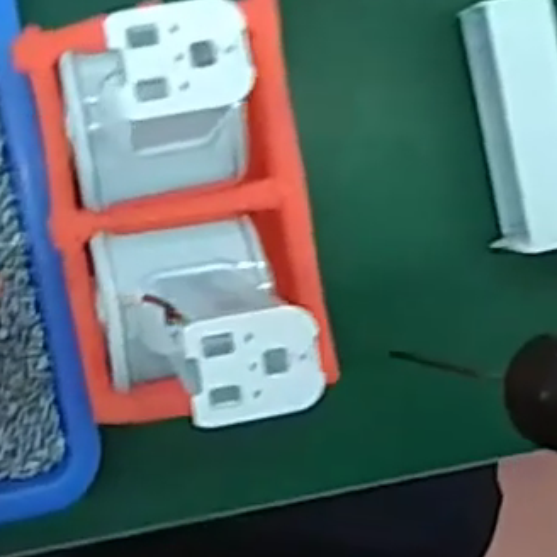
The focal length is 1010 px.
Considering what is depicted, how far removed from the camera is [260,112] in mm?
367

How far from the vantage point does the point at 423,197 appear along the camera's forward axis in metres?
0.421

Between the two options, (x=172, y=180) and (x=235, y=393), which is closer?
(x=235, y=393)

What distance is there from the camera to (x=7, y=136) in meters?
0.368

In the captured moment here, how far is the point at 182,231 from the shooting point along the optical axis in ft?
1.136

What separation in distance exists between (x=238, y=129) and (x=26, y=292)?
10.6 centimetres

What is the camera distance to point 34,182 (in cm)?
35.8

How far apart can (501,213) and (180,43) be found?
223mm

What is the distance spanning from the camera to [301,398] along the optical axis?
0.248 metres

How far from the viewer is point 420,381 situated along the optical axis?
413mm

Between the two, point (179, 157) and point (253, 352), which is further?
point (179, 157)

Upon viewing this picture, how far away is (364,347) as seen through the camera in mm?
415

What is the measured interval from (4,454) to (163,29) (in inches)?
8.23

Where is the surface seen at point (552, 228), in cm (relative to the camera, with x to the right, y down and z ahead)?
(10.8, -2.0, 40.5)

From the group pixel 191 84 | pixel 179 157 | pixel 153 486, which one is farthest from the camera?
pixel 153 486

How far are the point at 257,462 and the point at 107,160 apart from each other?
0.143m

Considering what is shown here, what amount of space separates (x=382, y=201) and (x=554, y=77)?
83mm

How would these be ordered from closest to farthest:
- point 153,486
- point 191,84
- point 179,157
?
1. point 191,84
2. point 179,157
3. point 153,486

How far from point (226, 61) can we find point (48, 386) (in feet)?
0.610

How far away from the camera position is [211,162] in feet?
1.104

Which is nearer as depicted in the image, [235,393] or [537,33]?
[235,393]

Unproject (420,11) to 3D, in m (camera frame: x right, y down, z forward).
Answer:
(0.058, -0.110, 0.412)

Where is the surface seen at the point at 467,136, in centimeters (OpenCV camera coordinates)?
(7.8, -5.9, 42.1)
